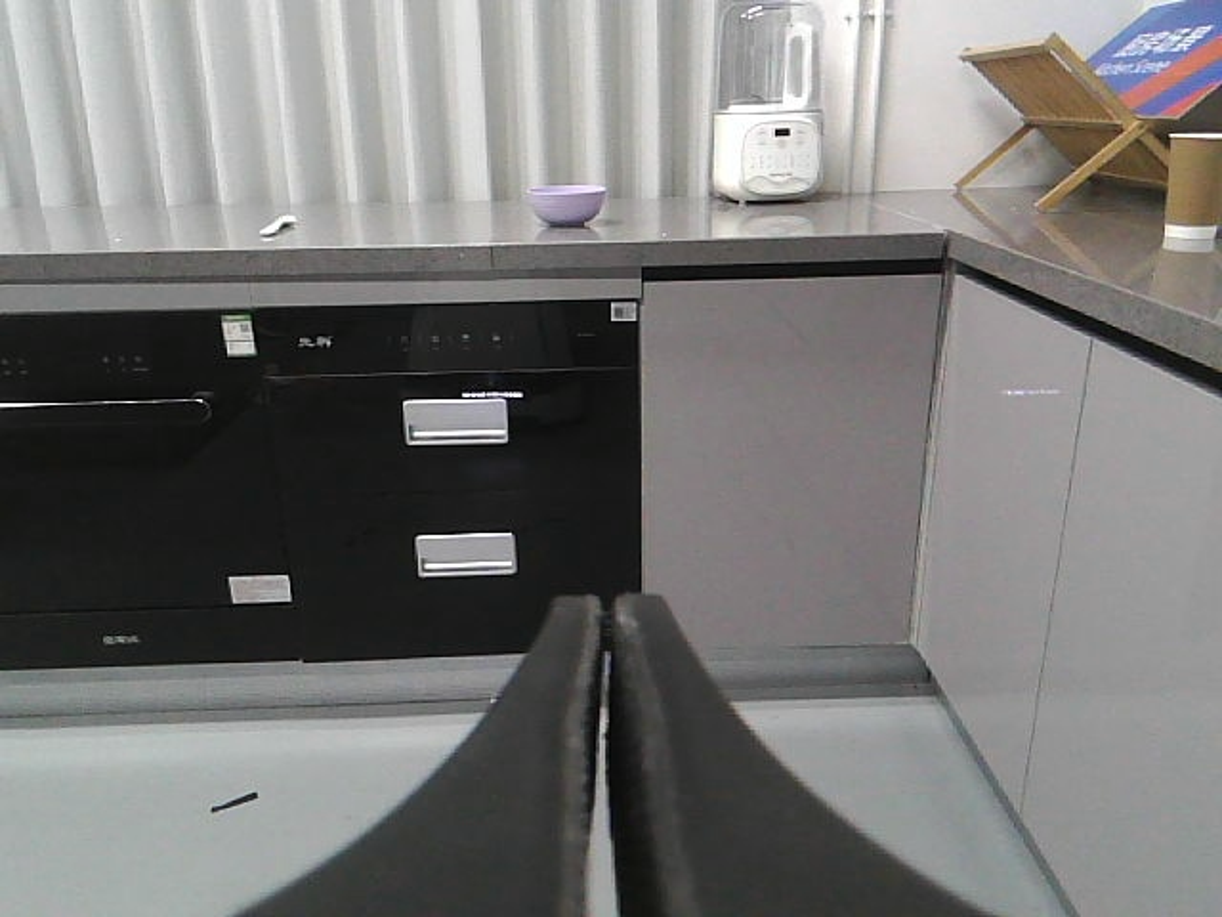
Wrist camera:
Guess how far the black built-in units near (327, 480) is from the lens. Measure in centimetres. 151.9 centimetres.
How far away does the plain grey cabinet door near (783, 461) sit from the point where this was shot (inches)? 60.0 inches.
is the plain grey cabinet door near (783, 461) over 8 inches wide Yes.
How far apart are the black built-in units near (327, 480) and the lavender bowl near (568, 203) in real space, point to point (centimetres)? 58.5 centimetres.
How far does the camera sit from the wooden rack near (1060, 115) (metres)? 1.716 metres.
